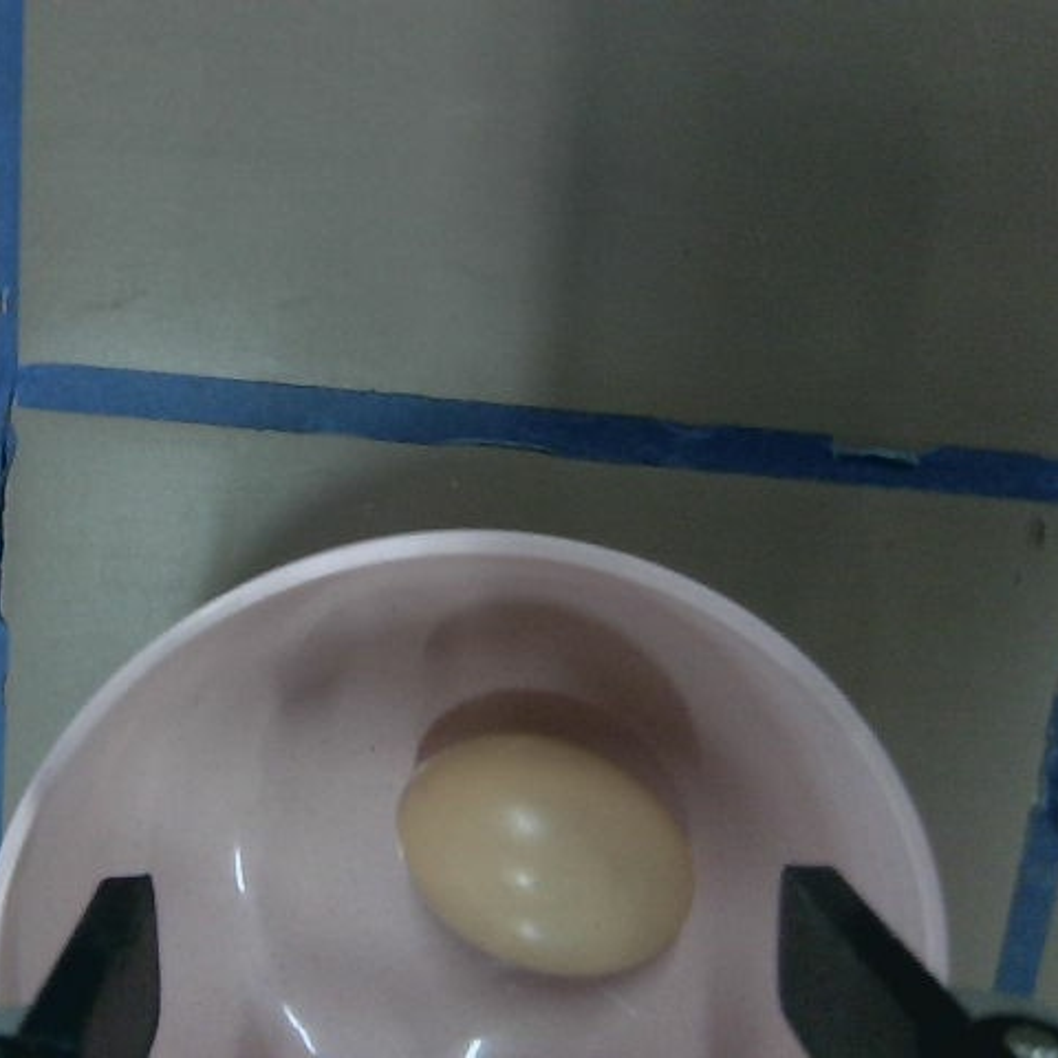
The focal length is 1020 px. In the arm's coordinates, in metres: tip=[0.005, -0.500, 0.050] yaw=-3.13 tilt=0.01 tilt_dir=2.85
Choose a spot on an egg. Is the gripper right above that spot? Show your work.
Egg: at (543, 854)
Where the gripper would land: (445, 809)
Gap right in the picture: about 0.018 m
Gap up in the picture: about -0.007 m
Picture right, in the arm's axes = (cos(yaw), sin(yaw)) = (cos(-3.13), sin(-3.13)) = (-1.000, -0.012)
Picture up, in the arm's axes = (-sin(yaw), cos(yaw)) = (0.012, -1.000)
Move = gap right * picture right + gap up * picture up = 0.018 * (-1.000, -0.012) + (-0.007) * (0.012, -1.000) = (-0.018, 0.007) m
New position = tip + move = (0.005, -0.500) + (-0.018, 0.007) = (-0.013, -0.493) m
Distance to move = sqrt((-0.018)^2 + 0.007^2) = 0.019 m
Lined up (within 0.02 m)? 0.019 < 0.02, so yes
